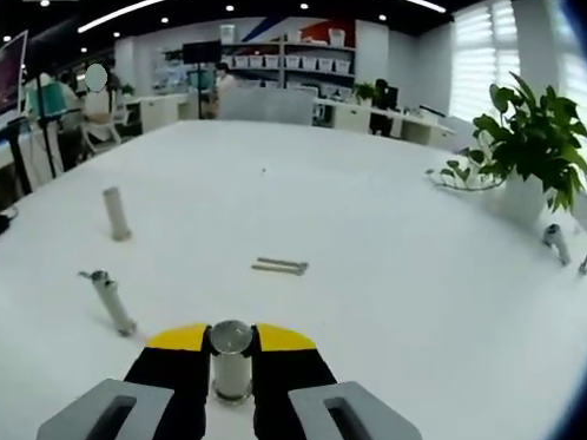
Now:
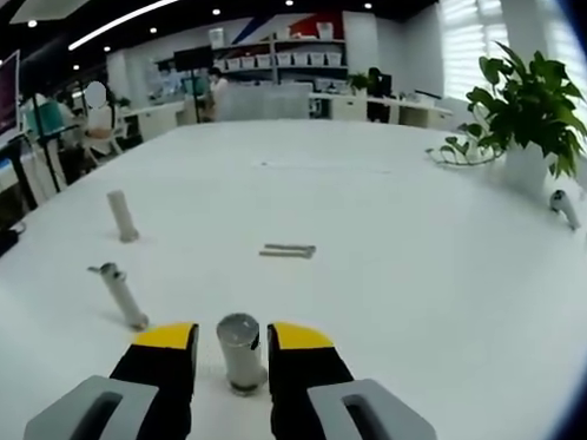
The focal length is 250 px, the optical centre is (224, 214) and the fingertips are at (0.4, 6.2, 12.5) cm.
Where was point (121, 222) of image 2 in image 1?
[115, 221]
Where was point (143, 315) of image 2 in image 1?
[130, 321]
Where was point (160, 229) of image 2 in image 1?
[153, 230]
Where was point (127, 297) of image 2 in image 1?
[117, 305]
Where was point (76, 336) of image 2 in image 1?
[63, 337]
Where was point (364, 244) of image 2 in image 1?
[357, 265]
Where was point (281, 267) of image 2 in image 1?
[272, 282]
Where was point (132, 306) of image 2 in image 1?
[121, 313]
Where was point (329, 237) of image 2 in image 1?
[322, 253]
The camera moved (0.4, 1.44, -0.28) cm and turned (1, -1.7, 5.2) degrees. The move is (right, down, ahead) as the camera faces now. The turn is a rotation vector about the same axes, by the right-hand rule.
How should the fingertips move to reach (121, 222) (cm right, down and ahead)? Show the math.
Same point in image 1: (115, 221)
Lens distortion: small
Corrected for the turn = (115, 221) rotated by (-1, 1.7, -5.2) degrees = (125, 235)
Parallax in y = 235 − 222 = 13 px
Pixels from centre = 235 − 214 = 21 px
Depth = (focal length × move down − pixels from centre × move ahead) ÷ parallax = (250 × 1.44 − 21 × (-0.28)) ÷ 13 = (360 − (-5.88)) ÷ 13 = 365.88 ÷ 13 = 28.1 cm
Right of the camera ≈ -12.3 cm
Down from the camera ≈ 0.9 cm
Offset = (right, down, depth) − fingertips = (-12.3, 0.9, 28.1) − (0.4, 6.2, 12.5) = (-12.7, -5.3, 15.6) cm
Would the fingertips close on that exact spot? no
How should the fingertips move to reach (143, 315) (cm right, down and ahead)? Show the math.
Same point in image 1: (130, 321)
Lens distortion: too large to triangulate
Depth by eye ≈ 18.2 cm
Right of the camera ≈ -6.6 cm
Down from the camera ≈ 8.1 cm
Offset = (right, down, depth) − fingertips = (-6.6, 8.1, 18.2) − (0.4, 6.2, 12.5) = (-7.0, 1.9, 5.7) cm
Would the fingertips close on that exact spot? no
